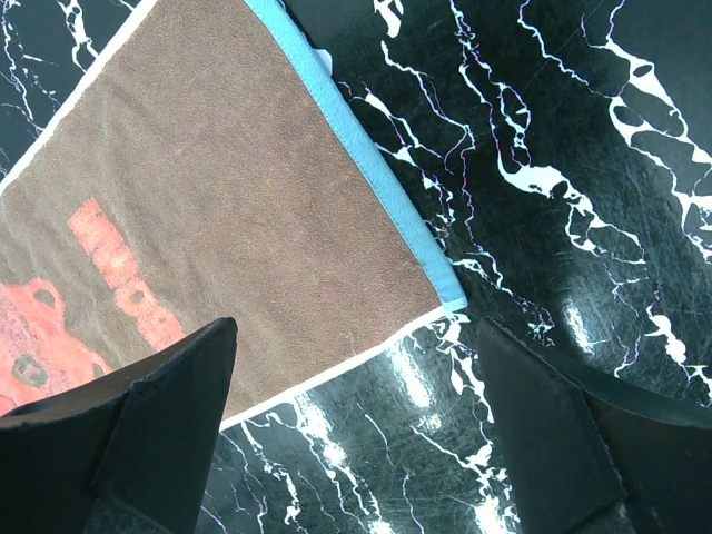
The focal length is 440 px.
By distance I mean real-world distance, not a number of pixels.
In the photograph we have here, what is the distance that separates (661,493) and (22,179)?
1.393 feet

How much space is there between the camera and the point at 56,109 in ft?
1.009

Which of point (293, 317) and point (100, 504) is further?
point (293, 317)

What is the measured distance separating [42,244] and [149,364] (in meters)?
0.324

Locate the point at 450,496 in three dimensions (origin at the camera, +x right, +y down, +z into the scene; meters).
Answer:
(0.060, 0.152, 0.292)

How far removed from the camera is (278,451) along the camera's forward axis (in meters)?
0.329

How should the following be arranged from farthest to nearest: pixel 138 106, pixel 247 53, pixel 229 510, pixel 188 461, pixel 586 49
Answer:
1. pixel 229 510
2. pixel 138 106
3. pixel 247 53
4. pixel 586 49
5. pixel 188 461

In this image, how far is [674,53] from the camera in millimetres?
191

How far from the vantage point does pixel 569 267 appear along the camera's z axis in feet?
0.751

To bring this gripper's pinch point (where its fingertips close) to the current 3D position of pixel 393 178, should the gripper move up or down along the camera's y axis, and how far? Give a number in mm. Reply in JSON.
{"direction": "up", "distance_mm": 72}

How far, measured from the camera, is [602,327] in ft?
0.761

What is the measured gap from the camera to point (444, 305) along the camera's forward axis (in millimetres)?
256

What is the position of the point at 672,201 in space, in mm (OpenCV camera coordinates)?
(149, -33, 206)

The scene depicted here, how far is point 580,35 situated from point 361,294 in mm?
175

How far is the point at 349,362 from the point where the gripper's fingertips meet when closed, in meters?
0.143

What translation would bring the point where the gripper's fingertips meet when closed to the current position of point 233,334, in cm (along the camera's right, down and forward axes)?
(-4.2, 0.2, 0.2)

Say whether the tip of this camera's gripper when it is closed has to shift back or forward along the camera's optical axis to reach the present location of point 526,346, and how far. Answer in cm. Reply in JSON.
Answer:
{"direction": "back", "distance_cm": 3.6}

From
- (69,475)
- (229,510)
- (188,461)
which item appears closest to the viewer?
(69,475)

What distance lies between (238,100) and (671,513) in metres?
0.270

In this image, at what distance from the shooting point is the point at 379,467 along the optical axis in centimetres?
30.3

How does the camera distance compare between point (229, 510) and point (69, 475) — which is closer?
point (69, 475)

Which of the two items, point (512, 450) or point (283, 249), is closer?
point (512, 450)

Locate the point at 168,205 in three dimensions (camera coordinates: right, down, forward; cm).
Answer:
(-13.1, -4.6, 29.7)

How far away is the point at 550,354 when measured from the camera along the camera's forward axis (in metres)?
0.105

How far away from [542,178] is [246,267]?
189 millimetres

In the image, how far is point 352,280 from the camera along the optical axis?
270 millimetres

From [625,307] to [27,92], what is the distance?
416mm
